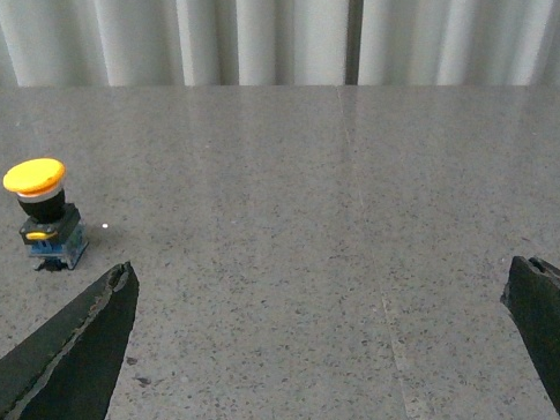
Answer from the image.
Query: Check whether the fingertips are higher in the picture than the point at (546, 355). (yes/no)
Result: yes
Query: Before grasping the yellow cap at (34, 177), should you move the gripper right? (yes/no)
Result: no
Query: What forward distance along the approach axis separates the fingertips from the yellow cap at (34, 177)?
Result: about 176 millimetres
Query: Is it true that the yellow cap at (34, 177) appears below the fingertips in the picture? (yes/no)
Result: no
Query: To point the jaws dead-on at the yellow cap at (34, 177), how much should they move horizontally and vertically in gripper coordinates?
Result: left: 161 millimetres, down: 80 millimetres
